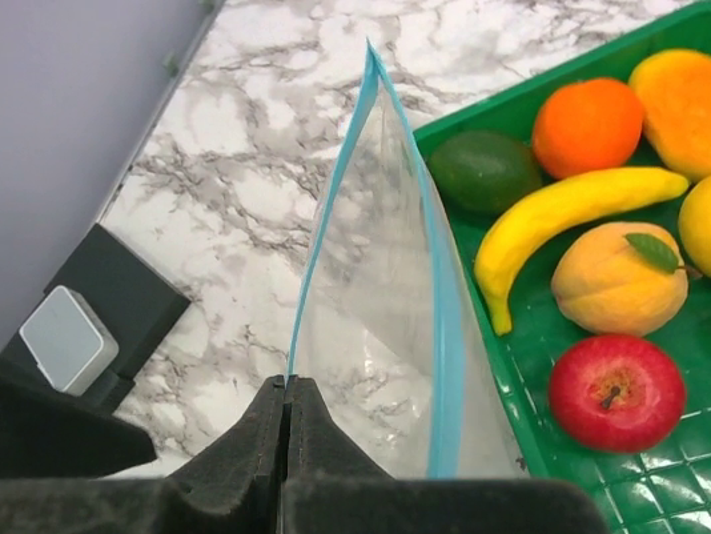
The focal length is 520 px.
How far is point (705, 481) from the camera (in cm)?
33.6
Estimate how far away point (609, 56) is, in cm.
38.7
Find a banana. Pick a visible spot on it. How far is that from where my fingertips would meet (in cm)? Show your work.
Where the fingertips would meet: pixel (295, 392), depth ≈ 14.9 cm
Banana: pixel (565, 213), depth ≈ 35.5 cm
Ahead = object depth - fingertip depth = 35.5 - 14.9 = 20.6 cm
Right of the fingertips ≈ 17.7 cm
Down from the fingertips ≈ -9.5 cm
Total distance = √(ahead² + right² + down²) = √(20.6² + 17.7² + (-9.5)²) = 28.8 cm
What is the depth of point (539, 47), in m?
0.477
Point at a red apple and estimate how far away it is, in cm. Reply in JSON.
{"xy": [615, 392], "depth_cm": 31.3}
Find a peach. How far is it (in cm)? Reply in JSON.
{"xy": [609, 277], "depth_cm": 32.6}
